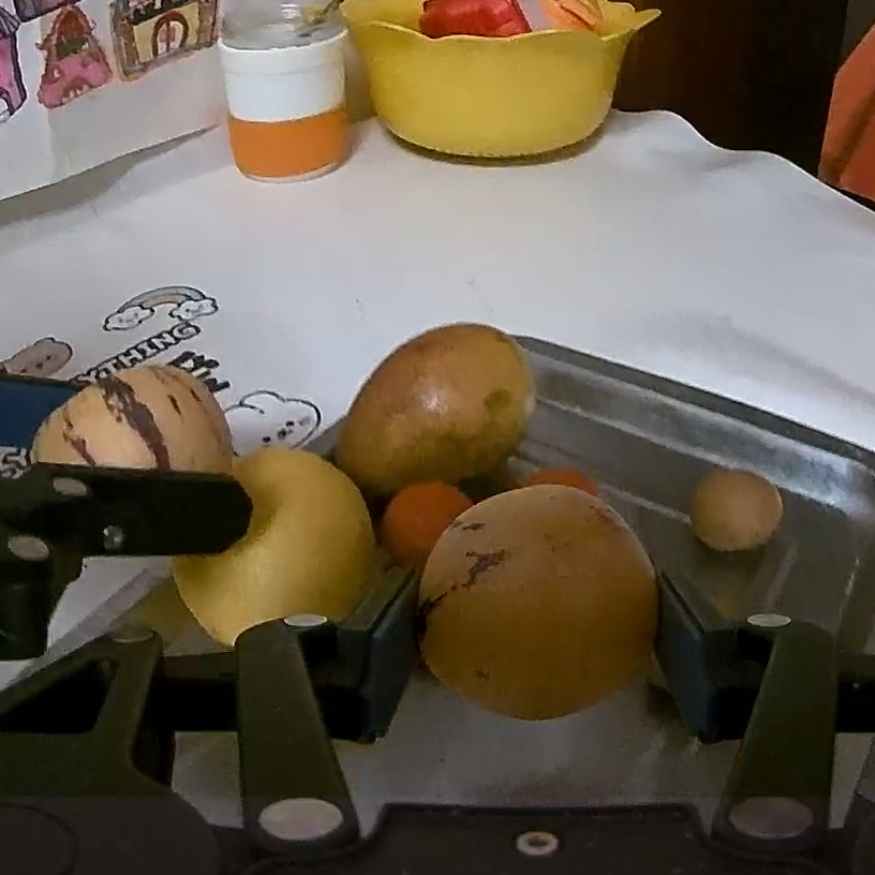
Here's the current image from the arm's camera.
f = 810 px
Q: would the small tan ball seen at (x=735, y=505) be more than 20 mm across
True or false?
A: True.
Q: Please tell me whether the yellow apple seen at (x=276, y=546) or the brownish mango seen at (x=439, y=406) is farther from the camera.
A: The more distant is the brownish mango.
